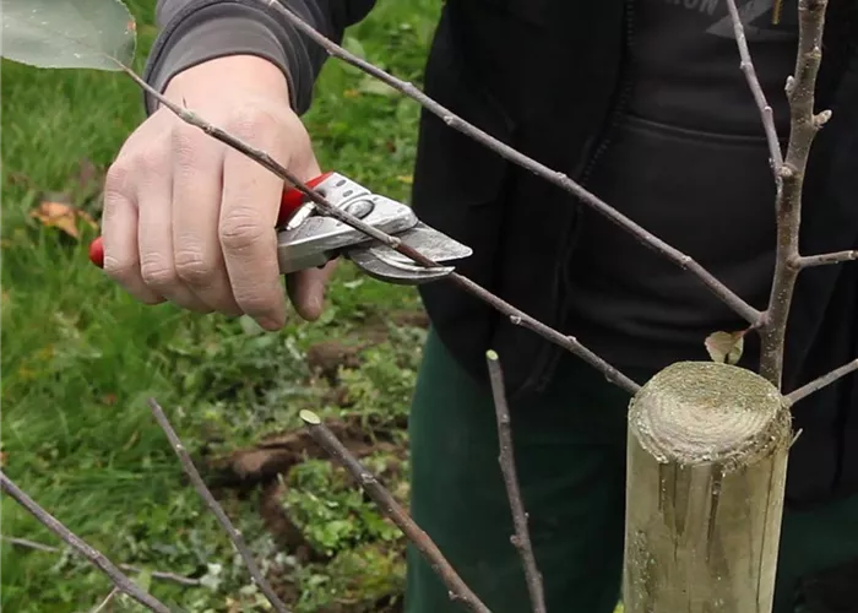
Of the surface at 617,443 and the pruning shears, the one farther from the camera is the surface at 617,443.
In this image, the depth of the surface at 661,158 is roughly 1132 millimeters.
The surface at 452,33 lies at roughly 1191 millimeters from the camera.
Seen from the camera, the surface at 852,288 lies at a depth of 1140 millimeters.
